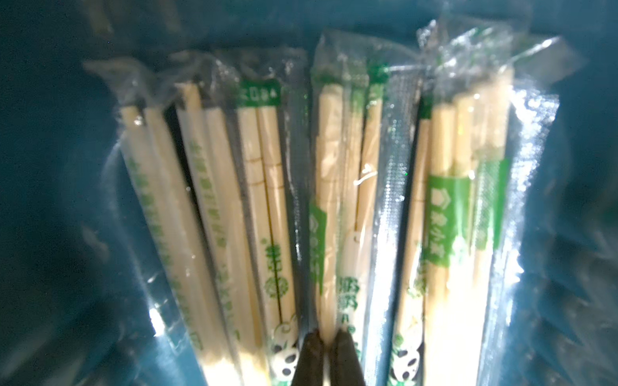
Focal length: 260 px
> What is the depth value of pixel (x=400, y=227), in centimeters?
8 centimeters
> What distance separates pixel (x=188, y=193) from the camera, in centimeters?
8 centimeters
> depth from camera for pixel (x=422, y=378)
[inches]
4 inches
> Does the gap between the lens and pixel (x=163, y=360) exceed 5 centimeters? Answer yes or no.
yes
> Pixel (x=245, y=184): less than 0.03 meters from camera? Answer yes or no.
no
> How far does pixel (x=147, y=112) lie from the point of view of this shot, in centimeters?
7 centimeters
